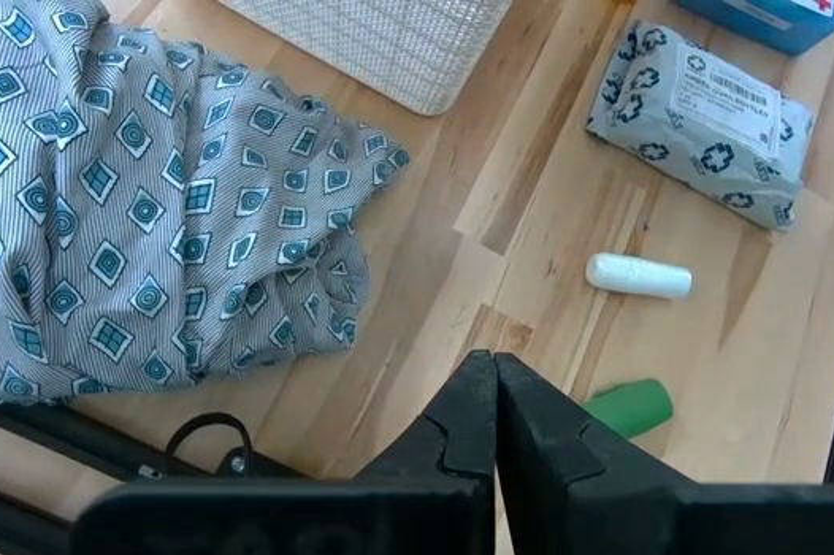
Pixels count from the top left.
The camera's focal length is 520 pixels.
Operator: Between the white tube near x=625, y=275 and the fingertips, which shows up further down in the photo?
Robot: The fingertips are further down in the photo.
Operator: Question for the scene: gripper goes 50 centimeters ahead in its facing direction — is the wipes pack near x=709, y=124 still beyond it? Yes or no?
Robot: no
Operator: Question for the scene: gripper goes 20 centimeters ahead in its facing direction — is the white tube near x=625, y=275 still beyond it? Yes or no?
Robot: yes
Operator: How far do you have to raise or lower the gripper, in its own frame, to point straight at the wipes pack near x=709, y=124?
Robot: Move the gripper 4.1 centimeters up.
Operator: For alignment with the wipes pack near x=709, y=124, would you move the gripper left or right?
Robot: Right.
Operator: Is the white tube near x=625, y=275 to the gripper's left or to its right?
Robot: Right, no doubt.
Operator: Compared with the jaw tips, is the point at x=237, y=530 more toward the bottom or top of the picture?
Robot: The point at x=237, y=530 is nearer the bottom of the picture than the jaw tips.
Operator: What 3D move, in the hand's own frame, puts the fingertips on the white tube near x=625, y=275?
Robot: It's 12.0 centimeters right, 6.5 centimeters down and 26.9 centimeters forward.
